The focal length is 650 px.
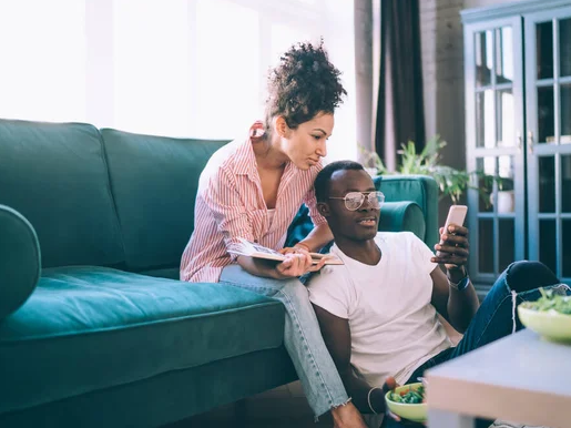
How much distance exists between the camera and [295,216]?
2.17 metres

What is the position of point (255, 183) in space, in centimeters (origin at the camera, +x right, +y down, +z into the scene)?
(-8, -9, 183)

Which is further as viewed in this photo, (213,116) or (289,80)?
(213,116)

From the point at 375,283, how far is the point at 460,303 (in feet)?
0.71

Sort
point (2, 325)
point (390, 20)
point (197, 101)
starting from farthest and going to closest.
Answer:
point (390, 20) > point (197, 101) > point (2, 325)

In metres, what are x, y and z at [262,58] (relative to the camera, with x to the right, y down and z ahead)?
(-0.14, -0.94, 3.92)

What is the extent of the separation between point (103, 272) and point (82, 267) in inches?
3.5

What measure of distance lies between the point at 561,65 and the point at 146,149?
8.68 ft

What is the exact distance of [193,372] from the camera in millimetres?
1453

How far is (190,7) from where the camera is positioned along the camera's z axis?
11.2ft

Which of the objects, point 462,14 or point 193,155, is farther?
point 462,14

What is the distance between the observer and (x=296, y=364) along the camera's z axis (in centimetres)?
159

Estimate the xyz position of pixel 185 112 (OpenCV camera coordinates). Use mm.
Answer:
(-519, -528, 3400)

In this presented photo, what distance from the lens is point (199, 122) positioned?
11.4 ft

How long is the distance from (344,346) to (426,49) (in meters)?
3.46

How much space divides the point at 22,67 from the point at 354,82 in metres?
2.33

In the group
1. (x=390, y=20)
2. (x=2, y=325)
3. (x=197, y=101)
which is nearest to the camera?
(x=2, y=325)

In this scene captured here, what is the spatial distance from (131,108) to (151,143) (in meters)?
0.94

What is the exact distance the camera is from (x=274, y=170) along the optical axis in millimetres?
1957

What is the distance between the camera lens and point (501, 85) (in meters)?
3.96

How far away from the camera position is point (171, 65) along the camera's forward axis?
132 inches

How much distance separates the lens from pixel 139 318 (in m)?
1.34

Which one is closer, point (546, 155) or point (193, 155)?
point (193, 155)
